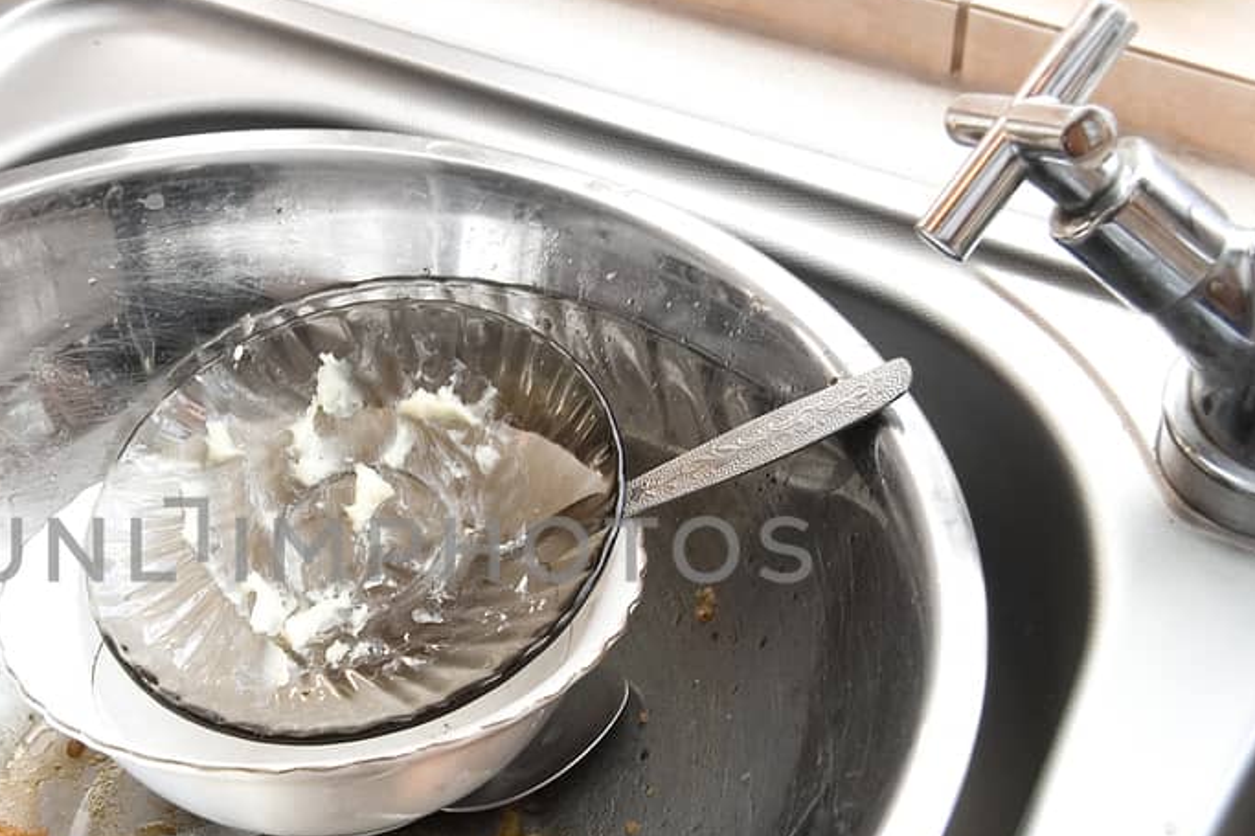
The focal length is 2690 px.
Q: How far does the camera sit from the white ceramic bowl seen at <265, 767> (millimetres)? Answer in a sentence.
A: The z-distance from the camera to the white ceramic bowl seen at <265, 767> is 562 mm.
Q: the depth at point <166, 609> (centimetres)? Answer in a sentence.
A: Seen from the camera, point <166, 609> lies at a depth of 61 cm.
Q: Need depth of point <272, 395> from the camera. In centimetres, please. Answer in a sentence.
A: The z-distance from the camera to point <272, 395> is 63 cm.
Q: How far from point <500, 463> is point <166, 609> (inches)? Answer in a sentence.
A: In the real scene, point <166, 609> and point <500, 463> are separated by 3 in, point to point.
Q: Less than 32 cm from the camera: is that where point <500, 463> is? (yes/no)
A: no
